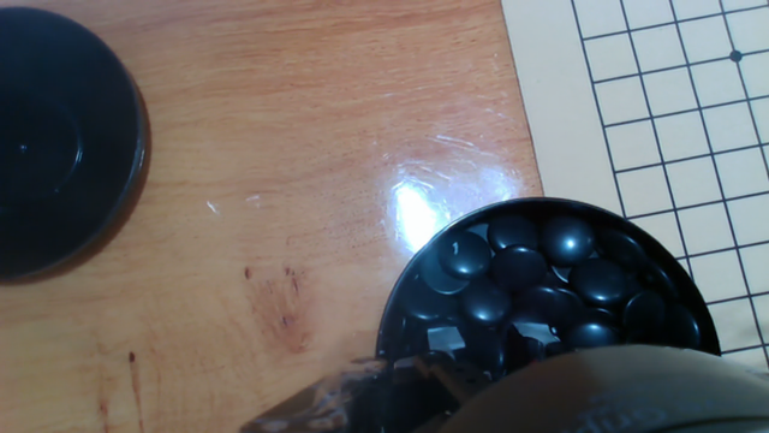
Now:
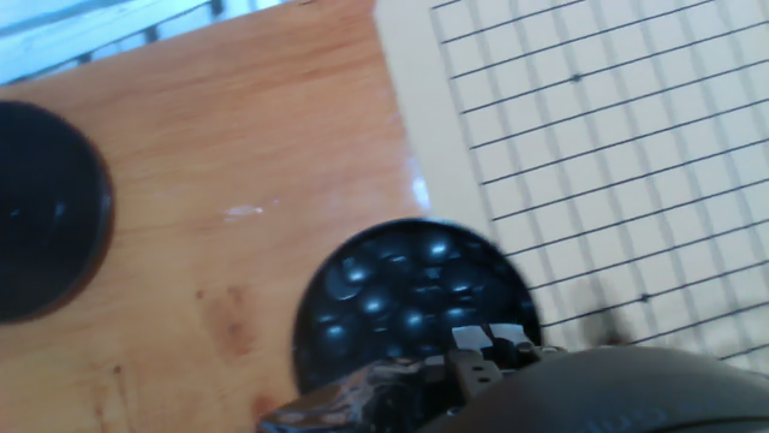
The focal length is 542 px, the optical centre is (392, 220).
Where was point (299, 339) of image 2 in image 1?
[386, 341]
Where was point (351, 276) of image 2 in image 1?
[455, 266]
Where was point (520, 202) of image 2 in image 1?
[665, 200]
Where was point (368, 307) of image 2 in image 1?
[476, 308]
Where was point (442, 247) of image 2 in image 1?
[578, 242]
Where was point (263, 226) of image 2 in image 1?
[335, 196]
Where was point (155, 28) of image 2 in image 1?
out of view
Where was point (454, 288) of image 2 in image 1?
[595, 295]
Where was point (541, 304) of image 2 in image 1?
hidden
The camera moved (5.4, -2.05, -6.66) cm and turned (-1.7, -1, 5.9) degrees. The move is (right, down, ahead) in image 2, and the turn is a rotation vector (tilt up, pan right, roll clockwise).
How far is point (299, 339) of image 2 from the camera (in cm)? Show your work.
In image 1: (386, 341)
Lens distortion: small
Corrected for the turn = (386, 341) rotated by (1.7, 1, -5.9) degrees = (407, 324)
Shift in x = 407 - 299 = 108 px
Pixels from centre = 407 - 392 = 15 px
Depth = (focal length · move right - pixels from centre · move ahead) / shift = (542 · 5.4 - 15 · (-6.66)) / 108 = (2926.8 - (-99.9)) / 108 = 3026.7 / 108 = 28.0 cm
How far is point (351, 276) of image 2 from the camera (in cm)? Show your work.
In image 1: (455, 266)
Lens distortion: small
Corrected for the turn = (455, 266) rotated by (1.7, 1, -5.9) degrees = (468, 243)
Shift in x = 468 - 351 = 117 px
Pixels from centre = 468 - 392 = 76 px
Depth = (focal length · move right - pixels from centre · move ahead) / shift = (542 · 5.4 - 76 · (-6.66)) / 117 = (2926.8 - (-506.16)) / 117 = 3432.96 / 117 = 29.3 cm
